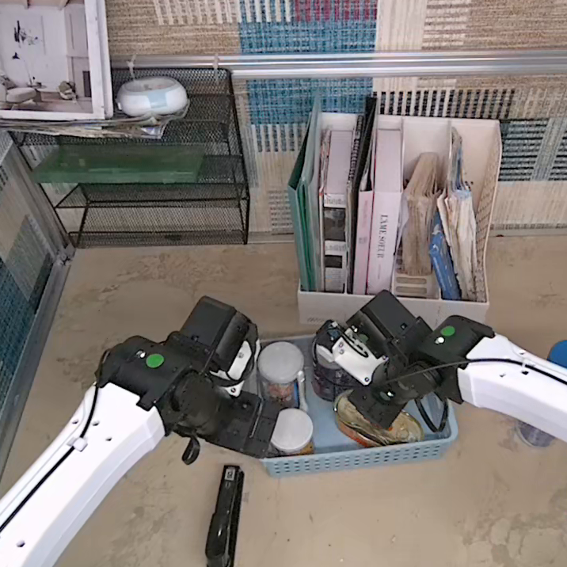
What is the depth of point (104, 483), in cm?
47.7
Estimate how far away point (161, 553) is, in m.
0.846
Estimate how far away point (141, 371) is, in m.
0.524
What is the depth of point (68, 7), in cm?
79.0
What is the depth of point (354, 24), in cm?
92.9
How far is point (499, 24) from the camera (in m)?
0.931
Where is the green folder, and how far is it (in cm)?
(304, 186), 86.6 cm
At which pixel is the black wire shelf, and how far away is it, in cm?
(166, 164), 104.8 cm
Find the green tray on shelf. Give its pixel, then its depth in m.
(145, 164), 1.041 m
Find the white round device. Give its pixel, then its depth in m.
(146, 97), 0.871 m
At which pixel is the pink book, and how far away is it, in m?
(378, 271), 1.054 m
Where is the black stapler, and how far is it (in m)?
(222, 537), 0.819 m
